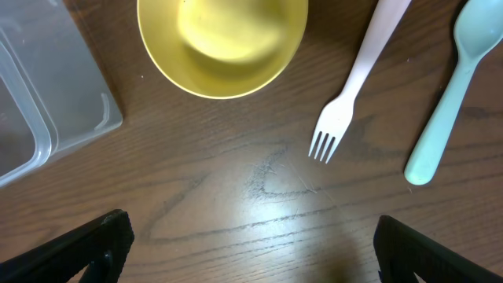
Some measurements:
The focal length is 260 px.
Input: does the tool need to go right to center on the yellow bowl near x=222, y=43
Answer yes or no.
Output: no
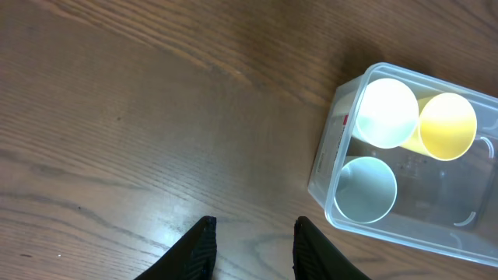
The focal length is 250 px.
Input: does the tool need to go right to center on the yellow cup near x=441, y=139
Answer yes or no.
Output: yes
